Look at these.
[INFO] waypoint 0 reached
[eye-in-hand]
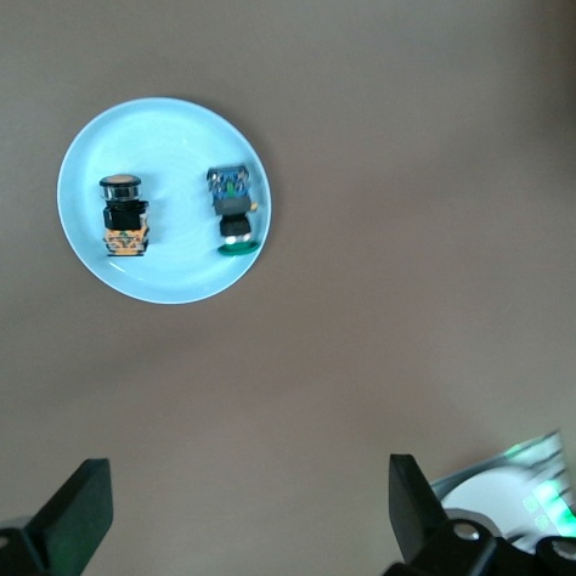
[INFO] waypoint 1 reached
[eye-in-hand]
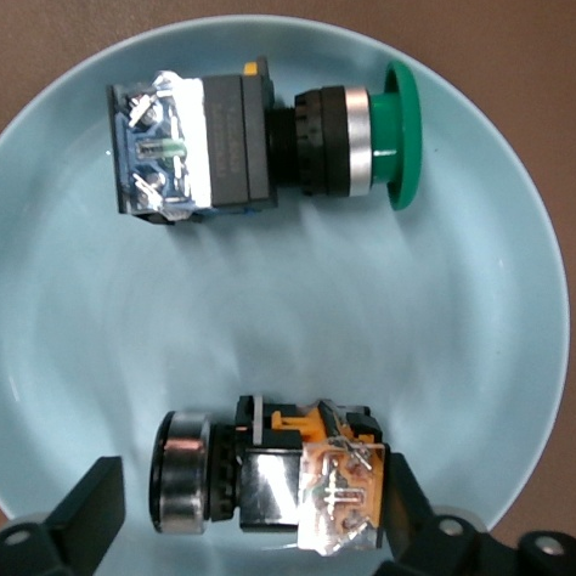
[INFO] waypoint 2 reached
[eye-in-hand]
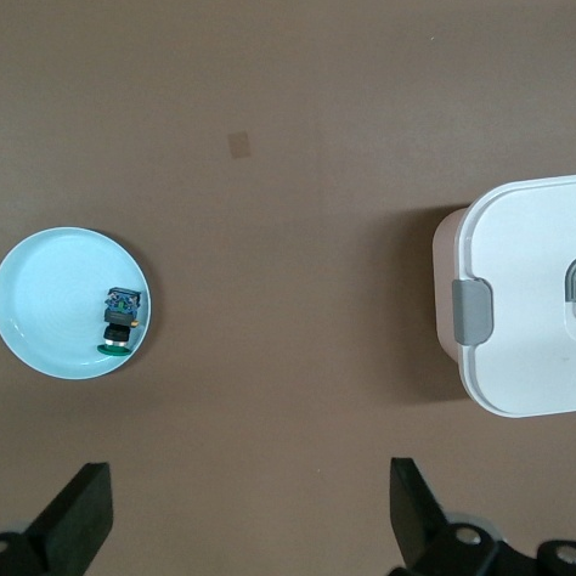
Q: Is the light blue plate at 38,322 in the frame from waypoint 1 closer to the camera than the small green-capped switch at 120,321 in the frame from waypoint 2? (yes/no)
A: yes
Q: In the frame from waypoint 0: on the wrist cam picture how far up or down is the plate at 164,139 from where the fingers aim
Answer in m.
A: up 0.171
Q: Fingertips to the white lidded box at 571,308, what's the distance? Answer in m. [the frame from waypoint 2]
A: 0.426
